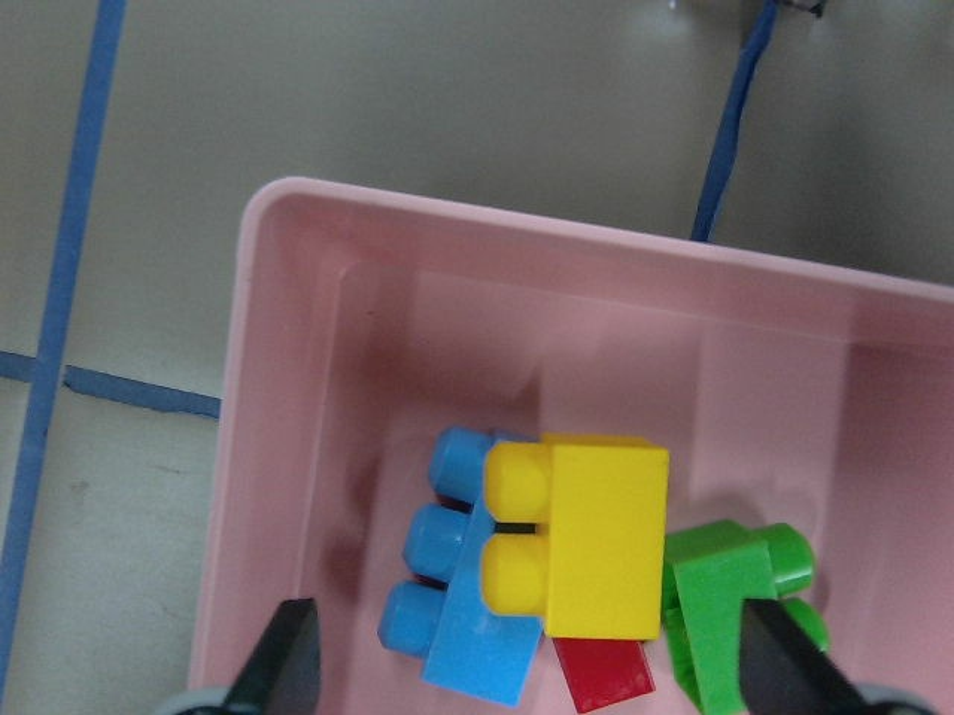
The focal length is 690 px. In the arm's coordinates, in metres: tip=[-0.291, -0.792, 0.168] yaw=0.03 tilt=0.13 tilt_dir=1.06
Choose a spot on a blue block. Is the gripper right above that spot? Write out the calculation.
Blue block: at (479, 654)
Spot straight below the gripper: (505, 529)
Offset right in the picture ≈ -0.009 m
Offset up in the picture ≈ -0.056 m
Picture right, in the arm's axes = (cos(yaw), sin(yaw)) = (cos(0.03), sin(0.03)) = (1.000, 0.030)
Picture up, in the arm's axes = (-sin(yaw), cos(yaw)) = (-0.030, 1.000)
Move = offset right * picture right + offset up * picture up = -0.009 * (1.000, 0.030) + (-0.056) * (-0.030, 1.000) = (-0.007, -0.056) m
Goal = tip + move = (-0.291, -0.792) + (-0.007, -0.056) = (-0.298, -0.848) m
Length of the move = sqrt((-0.007)^2 + (-0.056)^2) = 0.056 m
Lined up (within 0.02 m)? 0.056 >= 0.02, so no
